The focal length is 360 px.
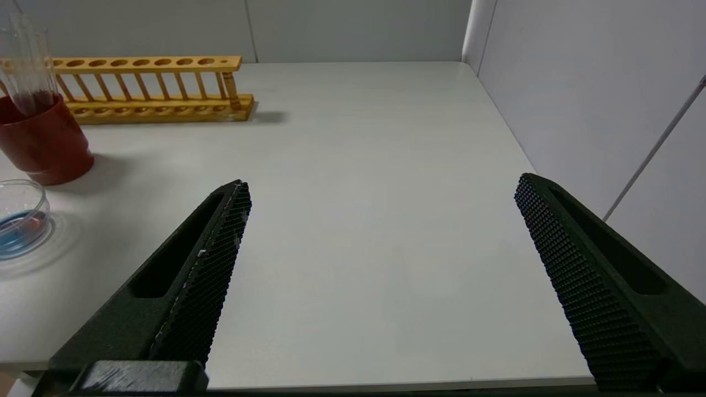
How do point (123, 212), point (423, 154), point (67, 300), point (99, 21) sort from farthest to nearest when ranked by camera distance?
point (99, 21) → point (423, 154) → point (123, 212) → point (67, 300)

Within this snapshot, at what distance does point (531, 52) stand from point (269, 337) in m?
0.50

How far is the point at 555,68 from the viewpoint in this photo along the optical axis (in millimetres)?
446

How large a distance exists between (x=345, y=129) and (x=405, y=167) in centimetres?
12.7

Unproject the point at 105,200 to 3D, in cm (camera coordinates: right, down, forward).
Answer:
(-28.6, -0.3, 40.8)

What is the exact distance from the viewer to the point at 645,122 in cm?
31.8

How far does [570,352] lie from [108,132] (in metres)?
0.63

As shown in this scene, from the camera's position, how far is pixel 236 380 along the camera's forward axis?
0.876 ft

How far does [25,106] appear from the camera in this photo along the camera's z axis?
0.39 m

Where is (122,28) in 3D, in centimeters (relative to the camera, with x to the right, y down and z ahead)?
(-44.0, -33.0, 67.2)

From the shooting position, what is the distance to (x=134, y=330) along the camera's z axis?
0.220ft

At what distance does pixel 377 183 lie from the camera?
17.90 inches

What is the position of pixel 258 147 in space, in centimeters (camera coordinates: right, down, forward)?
(-13.8, -7.9, 51.0)

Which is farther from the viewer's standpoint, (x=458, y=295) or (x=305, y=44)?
(x=305, y=44)

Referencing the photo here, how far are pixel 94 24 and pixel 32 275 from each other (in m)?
0.56

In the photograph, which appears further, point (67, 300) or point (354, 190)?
point (354, 190)

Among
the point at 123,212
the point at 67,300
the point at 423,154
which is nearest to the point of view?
the point at 67,300

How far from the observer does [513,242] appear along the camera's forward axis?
1.267 ft

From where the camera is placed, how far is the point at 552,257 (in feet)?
0.34

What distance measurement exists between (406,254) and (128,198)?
12.78 inches

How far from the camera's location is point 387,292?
13.13 inches

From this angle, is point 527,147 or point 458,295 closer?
point 458,295

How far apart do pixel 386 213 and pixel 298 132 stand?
0.706 ft
